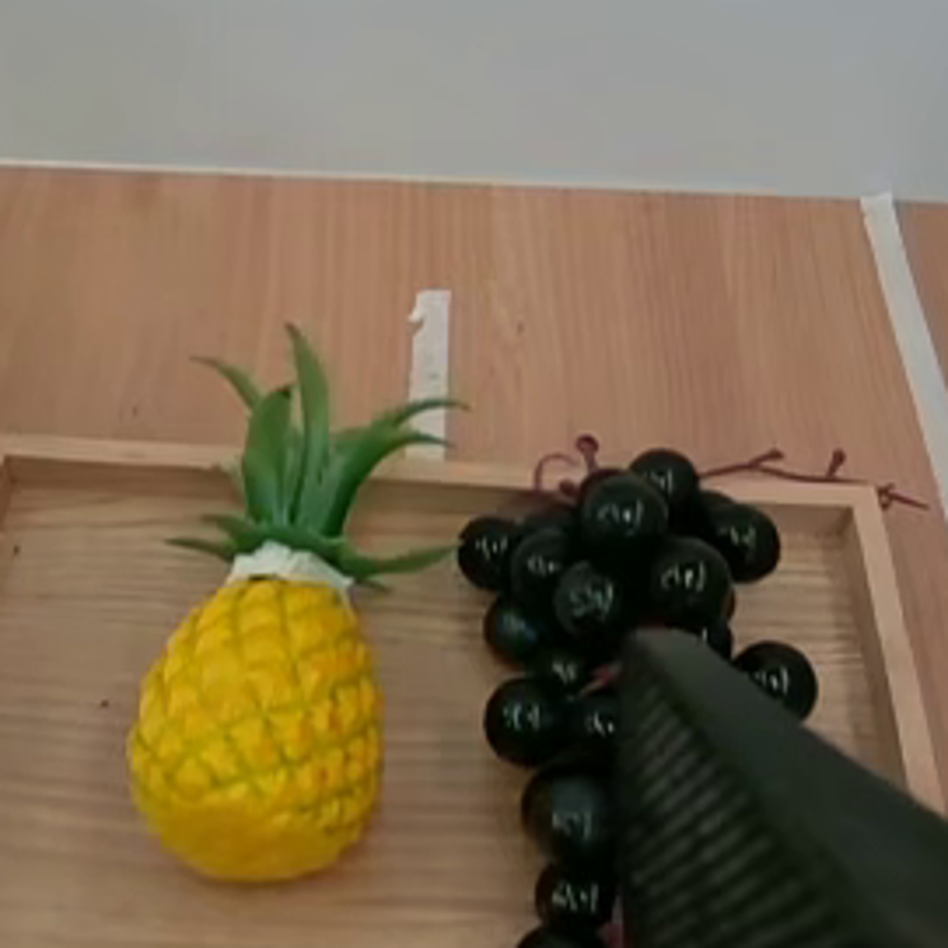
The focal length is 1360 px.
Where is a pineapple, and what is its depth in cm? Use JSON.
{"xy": [257, 718], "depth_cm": 29.5}
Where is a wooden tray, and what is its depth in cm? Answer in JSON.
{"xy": [22, 911], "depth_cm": 32.3}
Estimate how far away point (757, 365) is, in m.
0.454
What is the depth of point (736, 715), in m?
0.096
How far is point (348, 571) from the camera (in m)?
0.346
